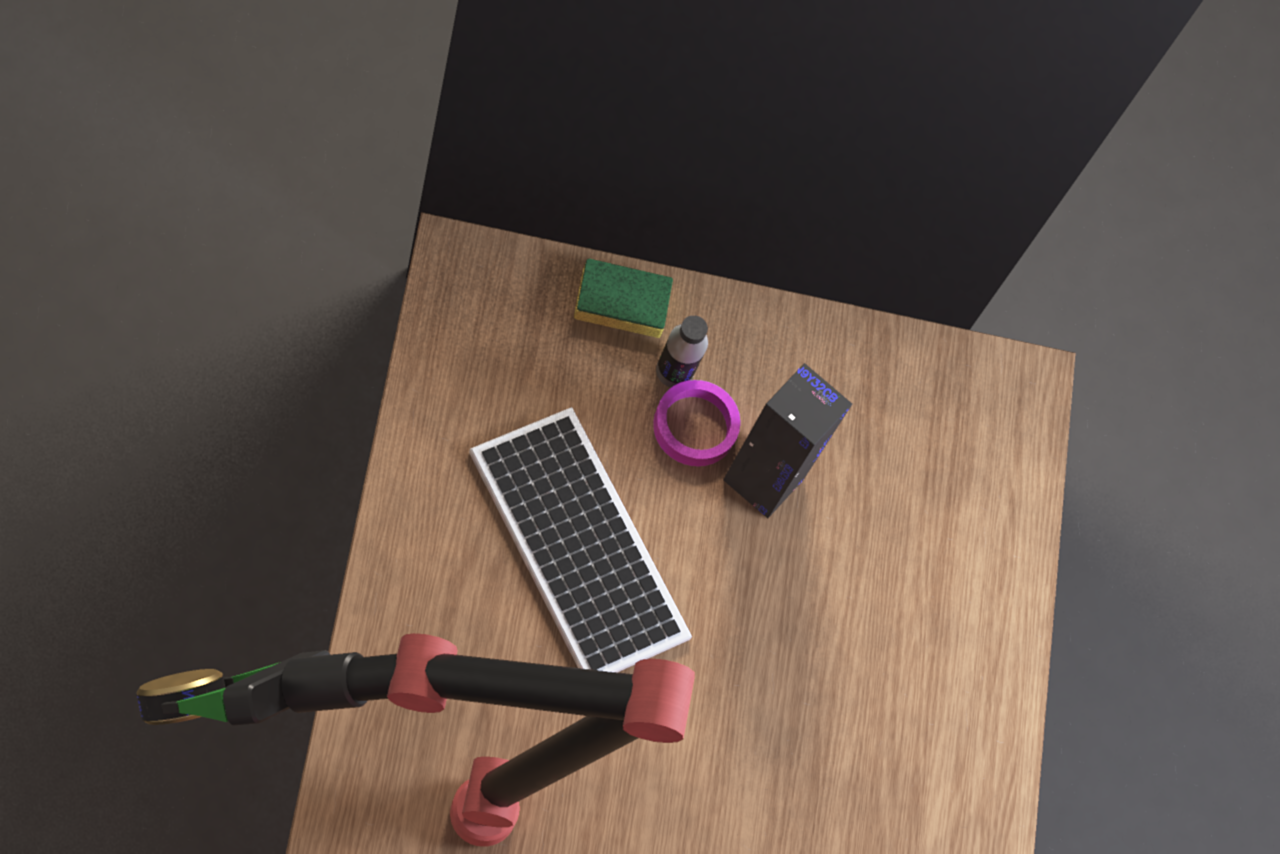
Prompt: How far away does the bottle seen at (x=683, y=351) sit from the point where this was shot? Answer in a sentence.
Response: It's about 2.73 metres away.

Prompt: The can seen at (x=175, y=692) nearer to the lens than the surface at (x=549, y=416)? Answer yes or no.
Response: Yes.

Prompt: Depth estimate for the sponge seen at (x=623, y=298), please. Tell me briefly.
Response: Estimated at 2.81 metres.

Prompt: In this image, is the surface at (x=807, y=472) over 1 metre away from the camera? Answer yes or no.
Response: Yes.

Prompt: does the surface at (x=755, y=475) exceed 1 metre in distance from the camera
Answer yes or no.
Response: Yes.

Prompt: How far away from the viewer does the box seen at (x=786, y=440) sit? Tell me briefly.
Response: Somewhere near 2.60 metres.

